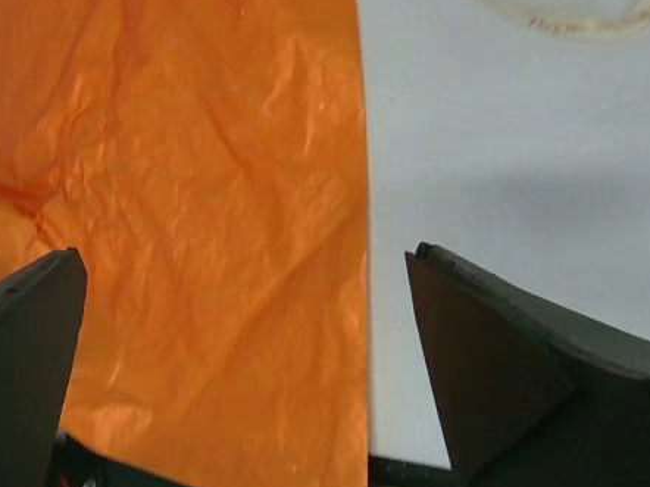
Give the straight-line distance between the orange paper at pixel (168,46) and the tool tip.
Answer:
16.0 in
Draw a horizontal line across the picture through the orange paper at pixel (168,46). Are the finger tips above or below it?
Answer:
below
